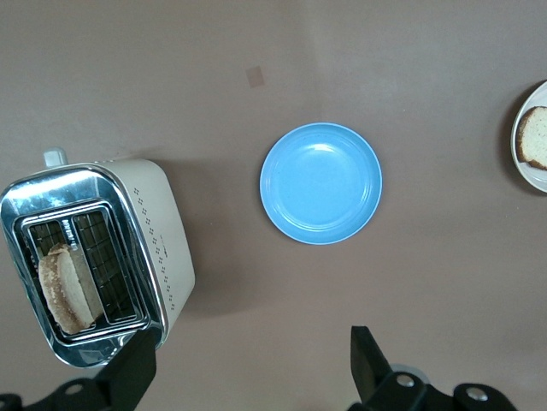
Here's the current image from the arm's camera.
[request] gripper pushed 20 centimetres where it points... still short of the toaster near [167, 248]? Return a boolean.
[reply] true
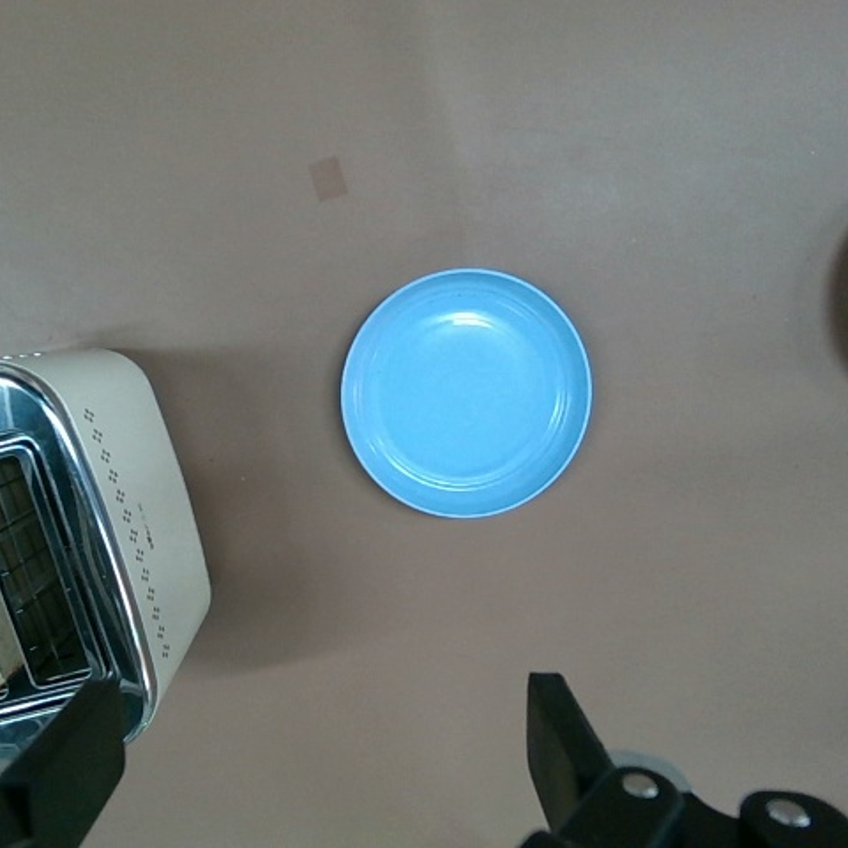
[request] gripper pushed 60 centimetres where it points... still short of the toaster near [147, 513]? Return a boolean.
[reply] false
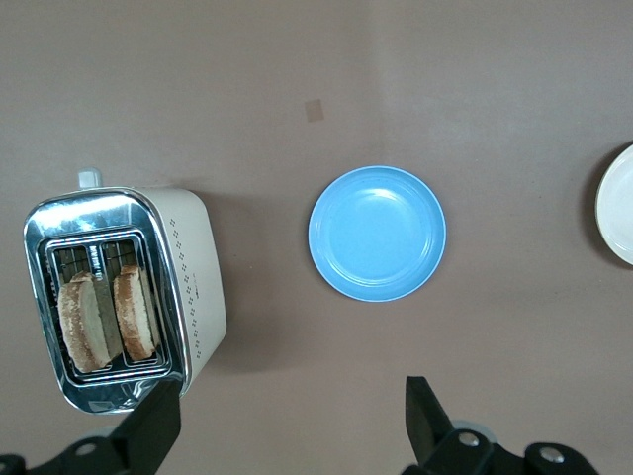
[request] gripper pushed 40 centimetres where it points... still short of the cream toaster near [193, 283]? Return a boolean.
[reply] false
